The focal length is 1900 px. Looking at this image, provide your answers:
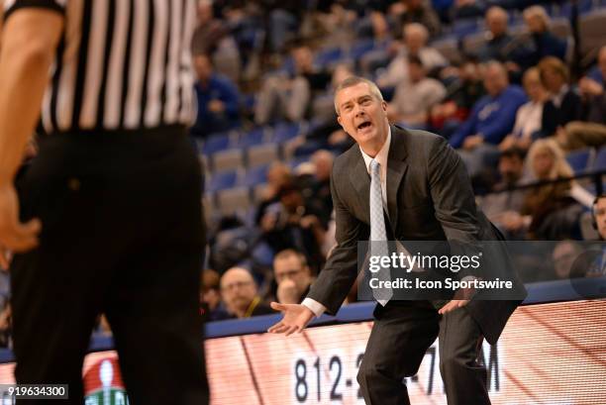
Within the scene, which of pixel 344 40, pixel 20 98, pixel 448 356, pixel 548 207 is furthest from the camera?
pixel 344 40

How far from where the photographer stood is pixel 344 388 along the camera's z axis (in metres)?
9.24

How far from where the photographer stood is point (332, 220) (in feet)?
51.7

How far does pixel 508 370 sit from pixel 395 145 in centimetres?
122

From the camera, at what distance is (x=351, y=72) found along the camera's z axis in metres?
22.3

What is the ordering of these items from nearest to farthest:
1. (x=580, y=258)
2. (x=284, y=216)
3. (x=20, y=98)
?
(x=20, y=98) < (x=580, y=258) < (x=284, y=216)

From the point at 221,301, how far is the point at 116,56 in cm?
987

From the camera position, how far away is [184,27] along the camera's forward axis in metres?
4.44

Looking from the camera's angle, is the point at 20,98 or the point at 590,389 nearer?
the point at 20,98

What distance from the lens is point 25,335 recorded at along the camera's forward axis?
4187 millimetres

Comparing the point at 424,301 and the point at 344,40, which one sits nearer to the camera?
the point at 424,301

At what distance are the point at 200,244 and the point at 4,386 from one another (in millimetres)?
5099

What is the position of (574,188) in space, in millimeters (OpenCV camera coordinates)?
(1864, -95, 13008)

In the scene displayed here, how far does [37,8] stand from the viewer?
4.01 m

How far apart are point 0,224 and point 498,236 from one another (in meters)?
4.69

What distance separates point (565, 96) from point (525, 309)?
23.3 ft

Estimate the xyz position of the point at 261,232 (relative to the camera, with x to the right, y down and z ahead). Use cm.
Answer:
(-37, 27, 1707)

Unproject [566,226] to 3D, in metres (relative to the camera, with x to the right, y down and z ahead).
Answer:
(1.78, 0.16, 12.76)

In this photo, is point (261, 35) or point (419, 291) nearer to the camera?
point (419, 291)

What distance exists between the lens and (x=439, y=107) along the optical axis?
18.5 m

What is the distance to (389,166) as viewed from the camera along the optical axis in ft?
27.1

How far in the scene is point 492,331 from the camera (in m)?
7.94

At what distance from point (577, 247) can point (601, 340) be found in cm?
238
